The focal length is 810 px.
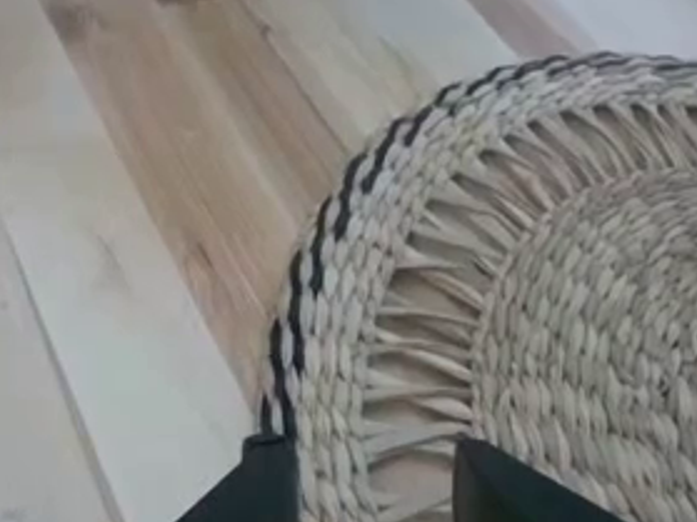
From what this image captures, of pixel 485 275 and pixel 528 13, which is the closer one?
pixel 485 275

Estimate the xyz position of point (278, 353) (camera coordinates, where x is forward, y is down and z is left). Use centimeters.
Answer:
(23.4, 2.7, 2.1)

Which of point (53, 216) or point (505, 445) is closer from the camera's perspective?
point (505, 445)

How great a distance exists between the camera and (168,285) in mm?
246

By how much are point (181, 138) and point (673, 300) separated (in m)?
0.176

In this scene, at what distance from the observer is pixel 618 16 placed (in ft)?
1.267

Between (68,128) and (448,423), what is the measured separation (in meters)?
0.161

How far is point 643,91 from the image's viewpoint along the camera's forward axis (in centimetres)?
34.6

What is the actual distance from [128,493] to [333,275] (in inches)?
3.58

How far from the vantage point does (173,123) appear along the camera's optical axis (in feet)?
0.948

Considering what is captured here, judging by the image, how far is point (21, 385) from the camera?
0.216m

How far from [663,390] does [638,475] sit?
32 millimetres

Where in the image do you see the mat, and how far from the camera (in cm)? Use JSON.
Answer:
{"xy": [598, 325], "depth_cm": 26.4}

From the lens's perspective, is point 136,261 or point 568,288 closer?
point 136,261

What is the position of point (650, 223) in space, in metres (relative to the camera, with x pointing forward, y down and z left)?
(0.299, -0.013, -0.107)

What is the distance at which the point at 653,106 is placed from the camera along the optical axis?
0.341m

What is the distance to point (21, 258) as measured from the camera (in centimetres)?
24.1

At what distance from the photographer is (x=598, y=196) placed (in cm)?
30.3
